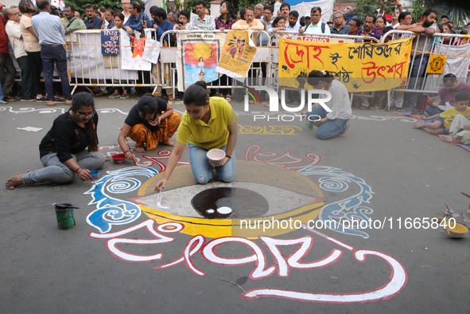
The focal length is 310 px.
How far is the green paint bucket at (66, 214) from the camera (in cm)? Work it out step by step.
Endpoints: (66, 202), (66, 229)
Physical size ≈ 22.5 cm
Size in pixels = 229 - 202 = 27 px
Depth = focal length × physical size / size in pixels = 310 × 22.5 / 27 = 258.3 cm
